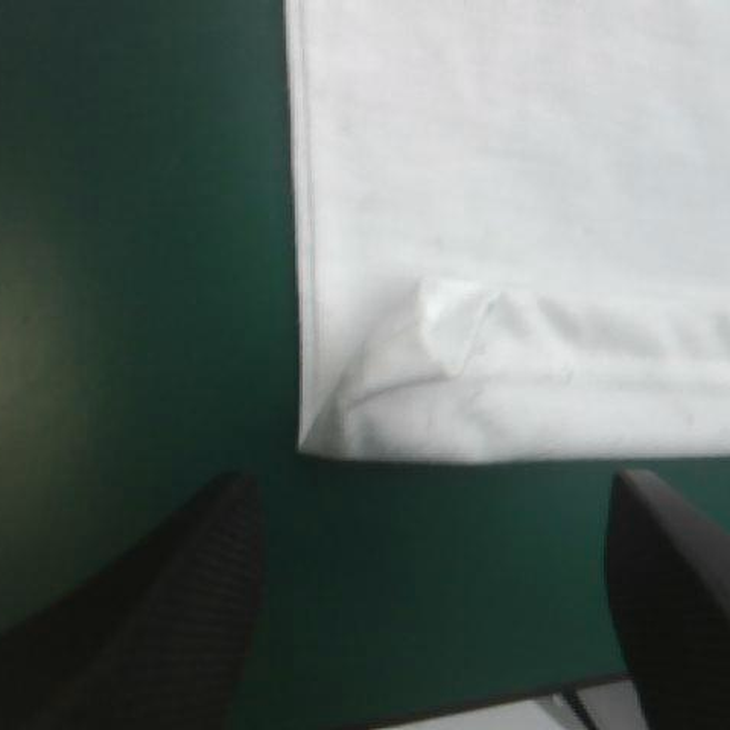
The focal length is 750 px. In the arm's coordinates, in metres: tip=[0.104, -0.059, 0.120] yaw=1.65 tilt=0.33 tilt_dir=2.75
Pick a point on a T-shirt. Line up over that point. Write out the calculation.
T-shirt: pixel (592, 228)
Going straight down, the gripper lands at: (413, 465)
Offset right in the picture ≈ 0.043 m
Offset up in the picture ≈ 0.050 m
Picture right, in the arm's axes = (cos(yaw), sin(yaw)) = (cos(1.65), sin(1.65)) = (-0.079, 0.997)
Picture up, in the arm's axes = (-sin(yaw), cos(yaw)) = (-0.997, -0.079)
Move = offset right * picture right + offset up * picture up = 0.043 * (-0.079, 0.997) + 0.050 * (-0.997, -0.079) = (-0.053, 0.039) m
New position = tip + move = (0.104, -0.059) + (-0.053, 0.039) = (0.051, -0.020) m
Distance to move = sqrt((-0.053)^2 + 0.039^2) = 0.066 m
Lined up before the move (within 0.02 m)? 0.066 >= 0.02, so no
